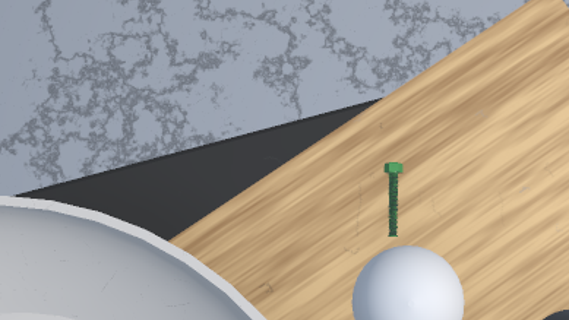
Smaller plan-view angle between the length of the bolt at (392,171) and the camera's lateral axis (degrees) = 88
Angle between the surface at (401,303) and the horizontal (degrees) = 9
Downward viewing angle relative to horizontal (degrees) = 80
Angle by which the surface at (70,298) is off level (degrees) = 28
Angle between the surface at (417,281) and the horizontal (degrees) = 24
